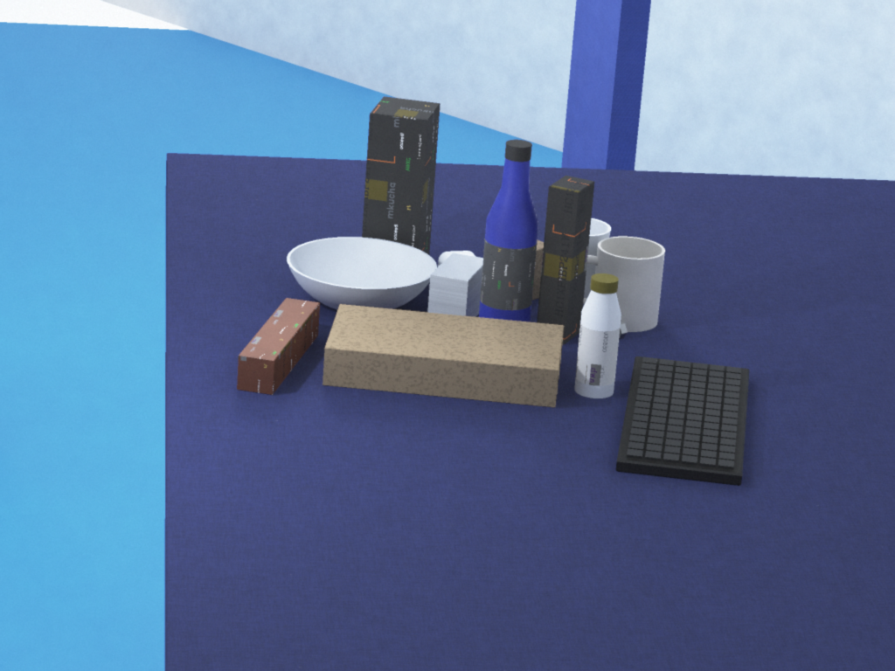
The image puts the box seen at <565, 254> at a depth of 3.14 m.
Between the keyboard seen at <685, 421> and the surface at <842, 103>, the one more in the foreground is the keyboard seen at <685, 421>.
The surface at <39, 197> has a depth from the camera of 6.22 m.
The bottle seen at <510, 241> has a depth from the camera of 3.12 m.
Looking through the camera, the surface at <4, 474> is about 4.82 m away.
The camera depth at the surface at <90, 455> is 4.92 m.
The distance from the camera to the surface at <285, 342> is 3.01 m.
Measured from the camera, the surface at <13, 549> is 4.55 m away.
